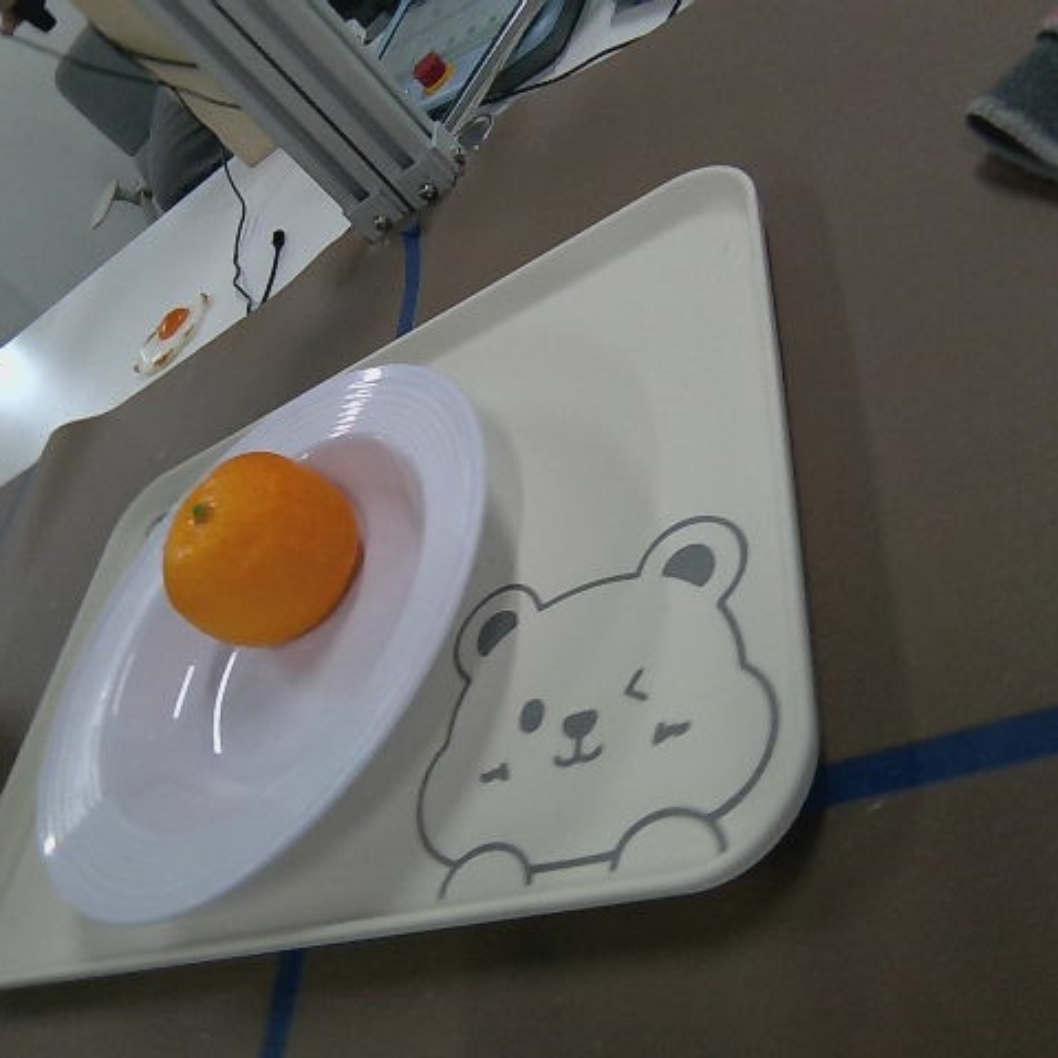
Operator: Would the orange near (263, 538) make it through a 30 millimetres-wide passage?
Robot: no
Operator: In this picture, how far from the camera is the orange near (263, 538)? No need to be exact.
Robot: In camera coordinates, the orange near (263, 538) has a depth of 365 millimetres.
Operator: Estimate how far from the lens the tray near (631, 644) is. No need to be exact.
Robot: The distance between the lens and the tray near (631, 644) is 290 millimetres.
